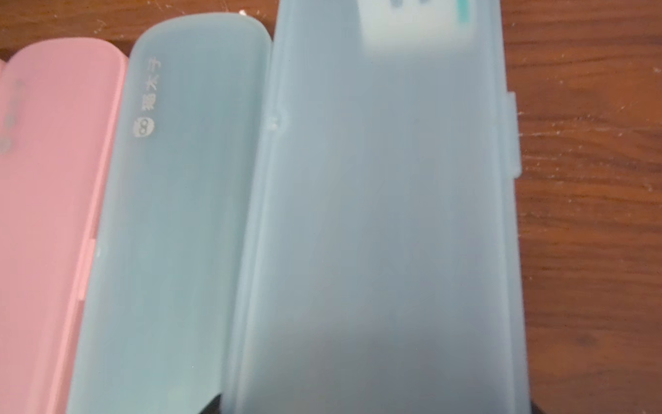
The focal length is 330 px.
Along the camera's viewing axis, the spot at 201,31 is 17.4 centimeters out.
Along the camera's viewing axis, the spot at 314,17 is 12.2 centimeters out.
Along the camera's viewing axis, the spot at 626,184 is 12.6 centimeters out.
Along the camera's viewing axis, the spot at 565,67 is 14.4 centimeters out.
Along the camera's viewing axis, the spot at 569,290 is 12.2 centimeters out.
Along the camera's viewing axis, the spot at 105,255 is 15.3 centimeters out.
